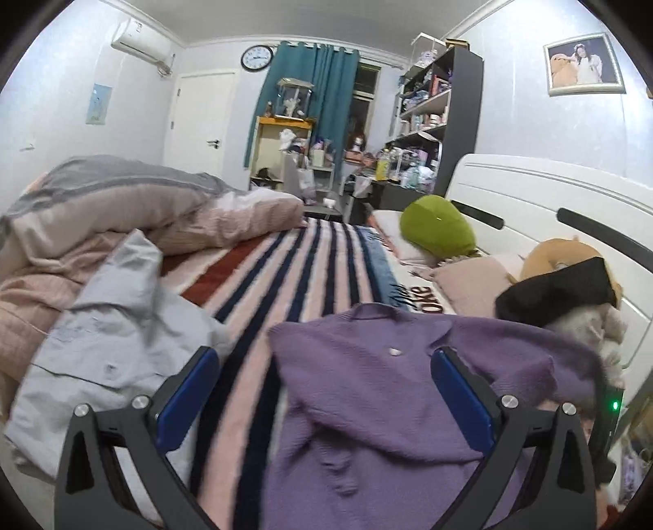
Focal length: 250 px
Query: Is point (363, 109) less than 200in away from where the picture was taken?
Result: yes
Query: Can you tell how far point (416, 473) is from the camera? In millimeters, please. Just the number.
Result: 203
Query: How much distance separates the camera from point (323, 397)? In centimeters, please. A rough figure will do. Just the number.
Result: 26
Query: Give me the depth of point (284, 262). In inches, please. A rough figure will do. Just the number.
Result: 30
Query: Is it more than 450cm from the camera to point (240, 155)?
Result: no
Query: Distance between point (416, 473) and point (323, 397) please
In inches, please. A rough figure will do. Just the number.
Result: 6
